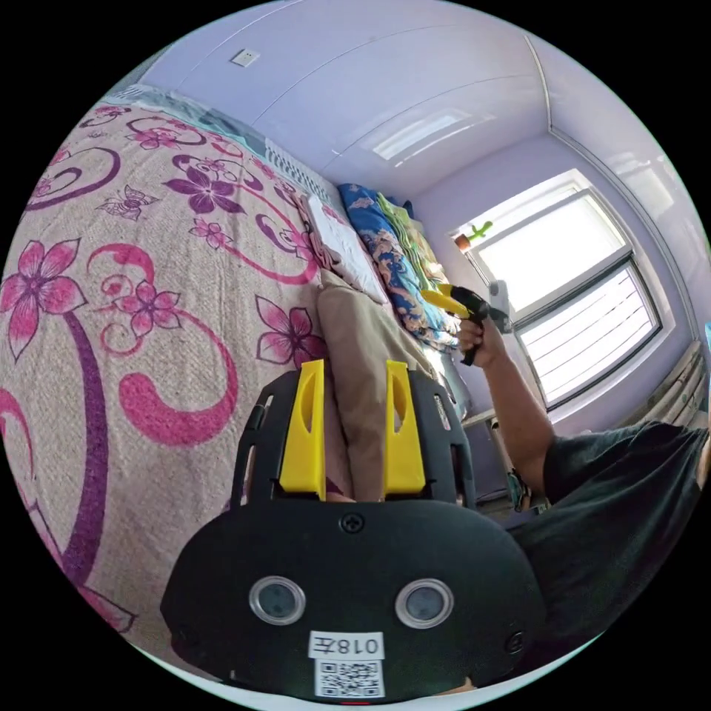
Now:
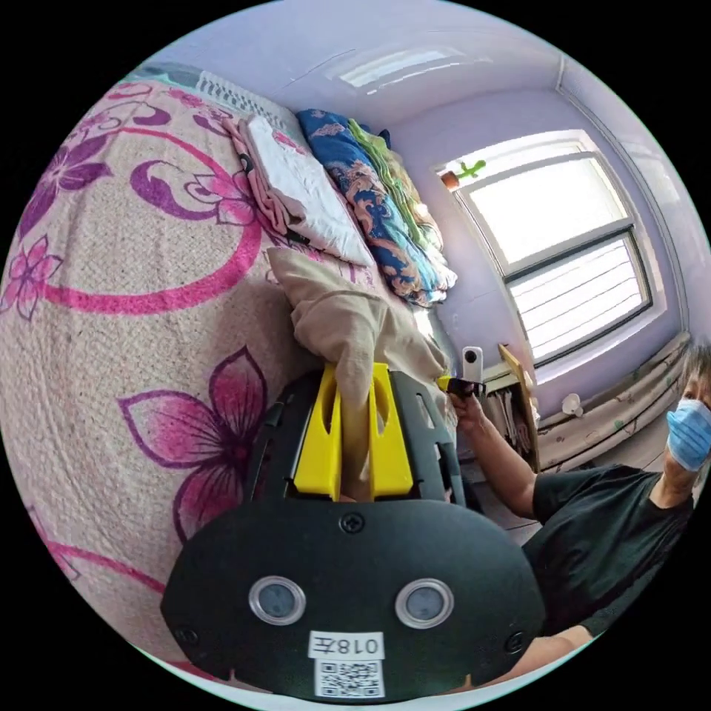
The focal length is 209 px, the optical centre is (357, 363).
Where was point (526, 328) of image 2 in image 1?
[539, 374]
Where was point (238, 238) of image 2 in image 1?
[305, 265]
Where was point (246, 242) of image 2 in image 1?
[309, 268]
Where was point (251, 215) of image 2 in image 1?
[312, 257]
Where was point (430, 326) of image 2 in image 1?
[442, 366]
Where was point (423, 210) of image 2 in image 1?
[435, 268]
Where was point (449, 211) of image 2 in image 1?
[462, 270]
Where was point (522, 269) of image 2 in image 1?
[530, 314]
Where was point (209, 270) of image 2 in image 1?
[293, 274]
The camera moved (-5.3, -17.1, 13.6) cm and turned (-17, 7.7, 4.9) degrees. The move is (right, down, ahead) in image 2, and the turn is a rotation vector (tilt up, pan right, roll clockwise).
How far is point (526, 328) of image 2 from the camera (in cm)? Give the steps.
In image 1: (539, 374)
Lens distortion: too large to triangulate
Estimated depth: about 133.2 cm
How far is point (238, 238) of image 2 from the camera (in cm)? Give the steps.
In image 1: (305, 265)
Lens distortion: too large to triangulate
Estimated depth: about 18.4 cm
